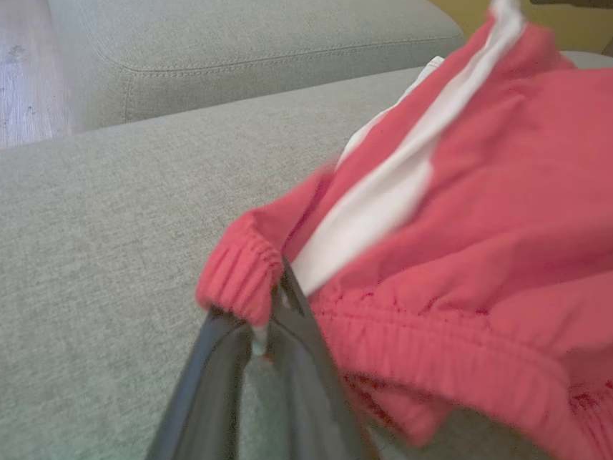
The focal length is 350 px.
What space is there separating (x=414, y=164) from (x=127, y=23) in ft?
1.26

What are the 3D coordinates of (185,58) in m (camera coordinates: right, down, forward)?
(-0.124, -0.178, 0.348)

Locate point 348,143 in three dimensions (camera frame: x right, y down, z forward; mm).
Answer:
(21, -45, 186)

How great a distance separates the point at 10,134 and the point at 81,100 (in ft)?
1.78

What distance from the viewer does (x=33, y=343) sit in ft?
0.32

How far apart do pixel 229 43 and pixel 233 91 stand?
5.2 cm

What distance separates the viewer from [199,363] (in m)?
0.07

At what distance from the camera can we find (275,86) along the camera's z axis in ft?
1.30

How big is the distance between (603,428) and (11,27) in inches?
66.00

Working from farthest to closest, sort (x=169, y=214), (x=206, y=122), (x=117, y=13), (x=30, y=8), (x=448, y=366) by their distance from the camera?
(x=30, y=8) → (x=117, y=13) → (x=206, y=122) → (x=169, y=214) → (x=448, y=366)

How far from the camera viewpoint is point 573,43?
62.1cm

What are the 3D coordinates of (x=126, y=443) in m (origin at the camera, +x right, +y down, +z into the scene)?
(-0.048, 0.057, 0.085)

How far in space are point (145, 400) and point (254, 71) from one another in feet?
1.20

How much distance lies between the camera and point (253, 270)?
0.268 feet

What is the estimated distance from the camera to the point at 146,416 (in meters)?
0.09

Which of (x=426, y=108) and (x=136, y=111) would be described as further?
(x=136, y=111)

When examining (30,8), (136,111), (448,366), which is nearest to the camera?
(448,366)

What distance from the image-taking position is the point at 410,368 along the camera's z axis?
3.43 inches

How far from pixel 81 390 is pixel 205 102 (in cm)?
32.9

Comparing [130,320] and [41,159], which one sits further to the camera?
[41,159]

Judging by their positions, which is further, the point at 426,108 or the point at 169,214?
the point at 426,108

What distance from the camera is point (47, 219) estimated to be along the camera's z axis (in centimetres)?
13.4

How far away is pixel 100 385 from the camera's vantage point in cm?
9.3
